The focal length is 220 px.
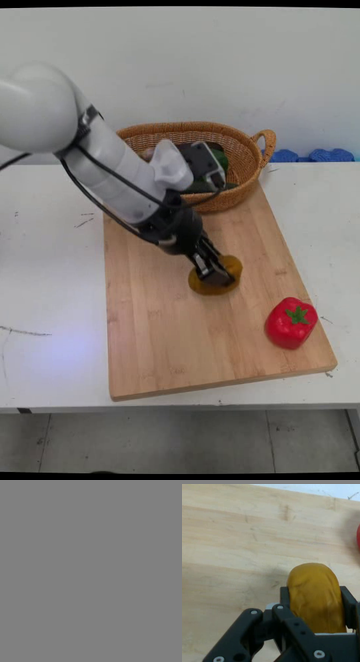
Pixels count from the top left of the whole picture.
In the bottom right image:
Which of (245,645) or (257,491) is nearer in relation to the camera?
(245,645)

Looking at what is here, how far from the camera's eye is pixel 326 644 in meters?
0.109

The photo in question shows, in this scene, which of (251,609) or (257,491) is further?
(257,491)

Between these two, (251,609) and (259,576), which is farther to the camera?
(259,576)

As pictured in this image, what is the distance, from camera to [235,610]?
225mm

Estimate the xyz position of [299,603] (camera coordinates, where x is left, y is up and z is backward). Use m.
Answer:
(-0.022, -0.023, -0.168)

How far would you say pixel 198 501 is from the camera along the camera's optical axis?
0.863 feet

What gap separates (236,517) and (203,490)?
5.3 centimetres

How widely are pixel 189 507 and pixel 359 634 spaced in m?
0.228

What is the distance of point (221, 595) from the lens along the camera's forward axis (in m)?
0.229

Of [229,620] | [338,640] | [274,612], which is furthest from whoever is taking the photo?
[229,620]

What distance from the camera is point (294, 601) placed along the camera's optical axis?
0.558 ft

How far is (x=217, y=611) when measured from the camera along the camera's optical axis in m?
0.224

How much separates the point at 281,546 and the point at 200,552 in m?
0.087

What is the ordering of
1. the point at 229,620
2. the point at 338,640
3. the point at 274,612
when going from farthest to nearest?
the point at 229,620 > the point at 274,612 > the point at 338,640

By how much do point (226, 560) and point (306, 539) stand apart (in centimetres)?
9.4

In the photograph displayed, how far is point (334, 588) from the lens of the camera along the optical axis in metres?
0.174

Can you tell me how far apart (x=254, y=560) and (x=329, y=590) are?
10.1 cm

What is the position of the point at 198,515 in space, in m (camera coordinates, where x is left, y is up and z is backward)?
(0.081, 0.065, -0.257)

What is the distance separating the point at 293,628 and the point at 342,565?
0.516 ft

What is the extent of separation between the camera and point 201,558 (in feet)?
0.788

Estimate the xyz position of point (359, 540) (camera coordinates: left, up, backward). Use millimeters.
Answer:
(-98, 36, -247)

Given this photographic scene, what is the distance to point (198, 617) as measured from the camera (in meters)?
0.221
